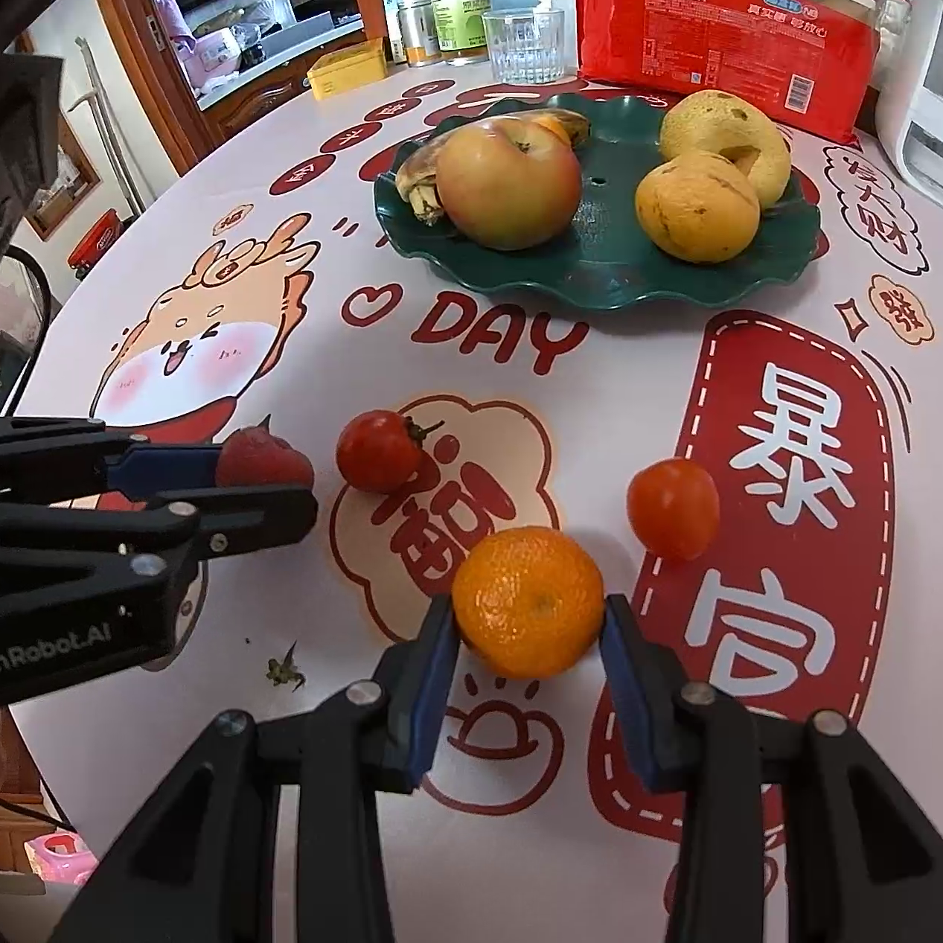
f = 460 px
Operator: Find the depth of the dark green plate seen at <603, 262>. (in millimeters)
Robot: approximately 185 mm
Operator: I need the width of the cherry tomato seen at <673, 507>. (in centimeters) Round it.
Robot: approximately 3 cm
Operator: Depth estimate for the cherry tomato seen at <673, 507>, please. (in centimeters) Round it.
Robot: approximately 12 cm
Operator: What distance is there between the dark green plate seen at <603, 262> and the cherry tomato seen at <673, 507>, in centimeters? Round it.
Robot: approximately 12 cm
